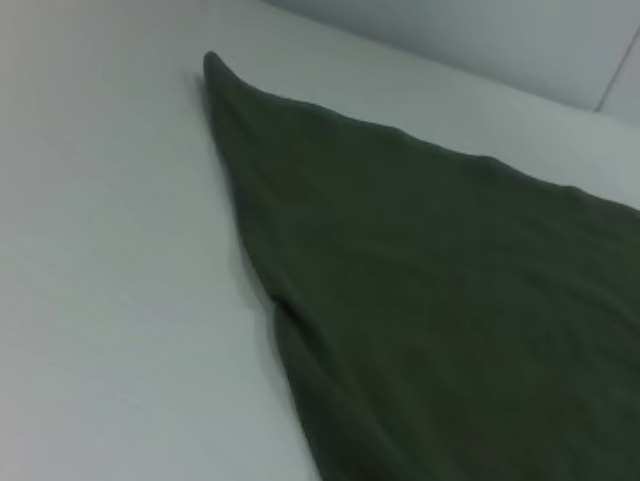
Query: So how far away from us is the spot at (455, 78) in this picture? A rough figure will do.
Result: about 97 cm
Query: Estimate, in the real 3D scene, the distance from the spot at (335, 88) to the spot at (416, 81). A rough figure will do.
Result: about 14 cm
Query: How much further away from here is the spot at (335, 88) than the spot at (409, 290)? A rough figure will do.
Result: about 28 cm
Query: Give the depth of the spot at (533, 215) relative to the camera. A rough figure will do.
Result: about 66 cm
